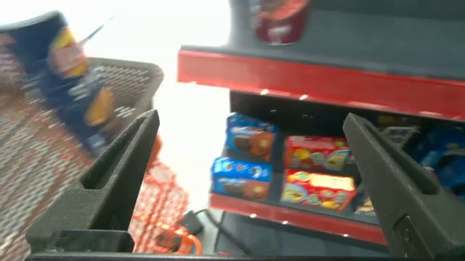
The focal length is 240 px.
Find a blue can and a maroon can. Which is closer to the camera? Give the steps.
Blue can: pixel (38, 42), depth ~ 19.7 cm
Maroon can: pixel (278, 14), depth ~ 26.2 cm
Depths: 19.7 < 26.2
Closer to the camera: blue can
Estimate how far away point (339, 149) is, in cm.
57.9
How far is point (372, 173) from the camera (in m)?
0.10
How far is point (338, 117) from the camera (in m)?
0.64
